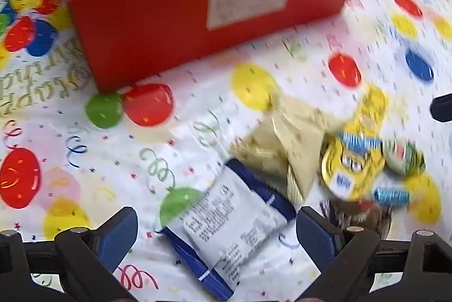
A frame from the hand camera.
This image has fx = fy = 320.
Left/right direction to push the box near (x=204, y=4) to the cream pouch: right.
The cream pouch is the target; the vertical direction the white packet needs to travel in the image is up.
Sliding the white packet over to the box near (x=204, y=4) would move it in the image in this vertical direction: up.
